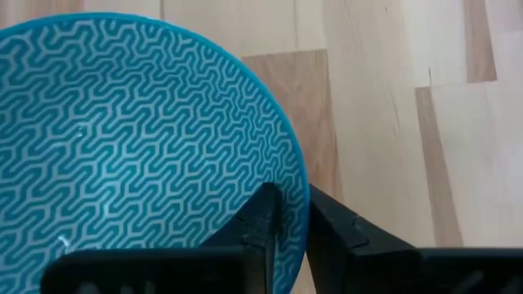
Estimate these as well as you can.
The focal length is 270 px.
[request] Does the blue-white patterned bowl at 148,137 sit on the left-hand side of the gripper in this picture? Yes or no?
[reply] Yes.
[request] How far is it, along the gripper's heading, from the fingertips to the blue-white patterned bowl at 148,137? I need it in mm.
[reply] Still 17 mm.
